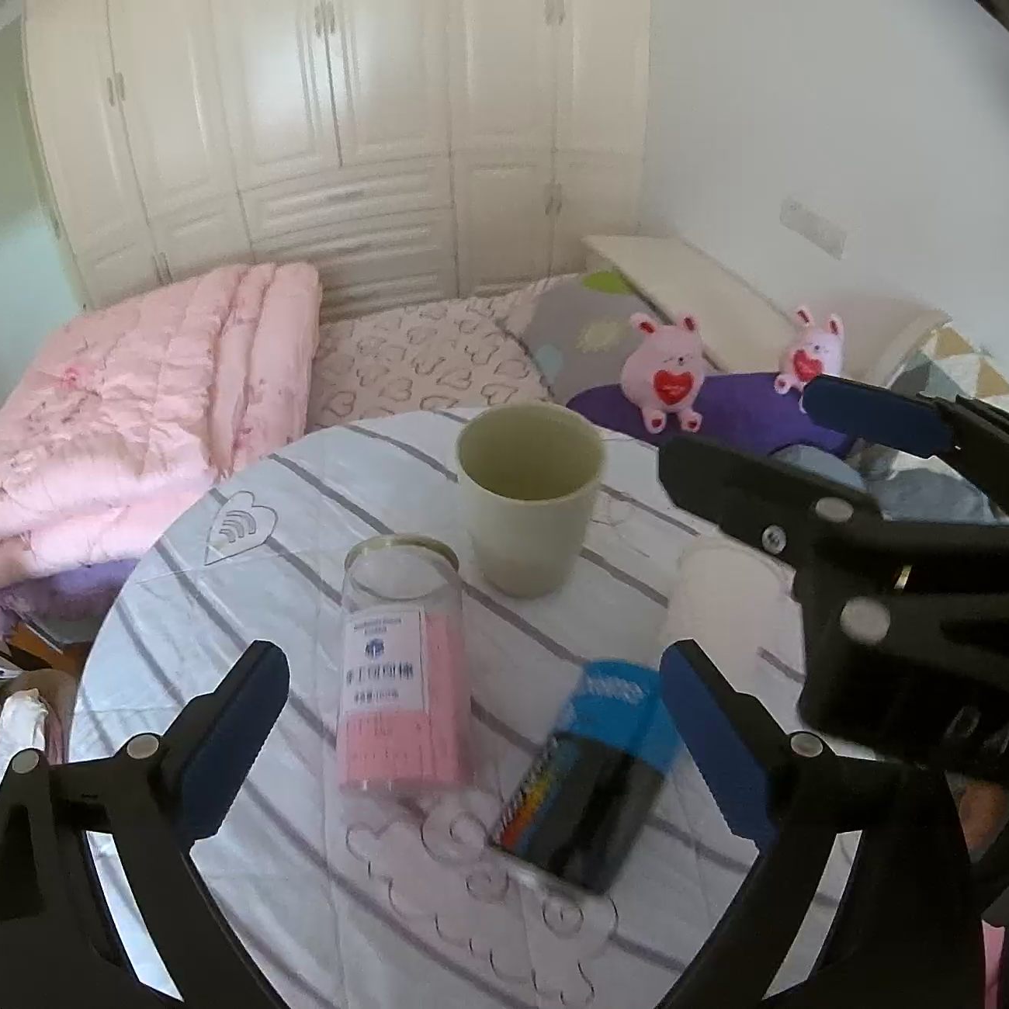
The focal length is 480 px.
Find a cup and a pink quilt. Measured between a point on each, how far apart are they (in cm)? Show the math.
Cup: at (530, 464), depth ≈ 28.3 cm
Pink quilt: at (151, 397), depth ≈ 77.2 cm
Offset across the image ≈ 69.1 cm
Depth offset = 77.2 - 28.3 = 48.9 cm
Distance = √(offset across the image² + depth offset²) = √(69.1² + 48.9²) = 84.7 cm
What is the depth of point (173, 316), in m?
0.985
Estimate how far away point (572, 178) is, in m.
1.520
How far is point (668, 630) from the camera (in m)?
0.238
